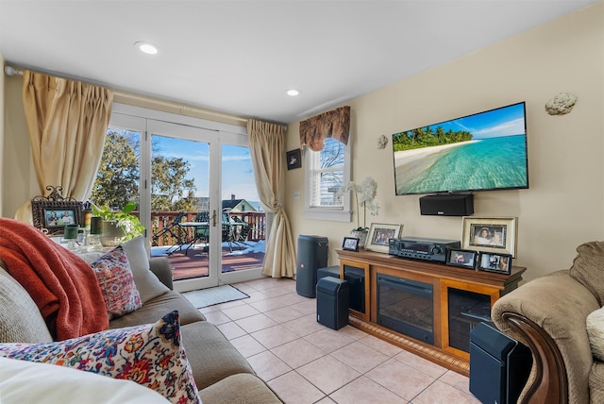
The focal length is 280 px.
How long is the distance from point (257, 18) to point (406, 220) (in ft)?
7.05

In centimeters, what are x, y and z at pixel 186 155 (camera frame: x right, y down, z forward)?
(-150, -61, 361)

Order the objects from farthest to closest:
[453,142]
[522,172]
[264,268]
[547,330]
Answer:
[264,268] → [453,142] → [522,172] → [547,330]

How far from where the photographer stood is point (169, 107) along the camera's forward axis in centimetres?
342

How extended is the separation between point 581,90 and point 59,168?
4.24 meters

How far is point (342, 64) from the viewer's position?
254 cm

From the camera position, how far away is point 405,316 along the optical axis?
7.54ft

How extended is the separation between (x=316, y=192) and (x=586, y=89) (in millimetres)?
2753

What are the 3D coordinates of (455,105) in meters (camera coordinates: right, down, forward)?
(1.34, -0.85, 2.44)

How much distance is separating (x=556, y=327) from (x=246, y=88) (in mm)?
3072

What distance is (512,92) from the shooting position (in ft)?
6.92

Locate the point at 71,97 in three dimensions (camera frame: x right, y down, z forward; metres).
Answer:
(-2.26, -1.02, 2.72)

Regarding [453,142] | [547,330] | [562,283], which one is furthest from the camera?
[453,142]

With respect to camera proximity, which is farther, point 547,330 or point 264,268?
point 264,268

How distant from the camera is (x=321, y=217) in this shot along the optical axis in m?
3.75

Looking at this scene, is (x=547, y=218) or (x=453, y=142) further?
(x=453, y=142)

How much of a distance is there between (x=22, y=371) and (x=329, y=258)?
3.29 m

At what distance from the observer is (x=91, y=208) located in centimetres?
269

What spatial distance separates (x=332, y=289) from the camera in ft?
8.32

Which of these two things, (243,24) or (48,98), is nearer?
(243,24)

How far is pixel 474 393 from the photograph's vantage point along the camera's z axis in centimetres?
161

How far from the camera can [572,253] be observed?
183cm

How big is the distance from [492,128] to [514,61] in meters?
0.56
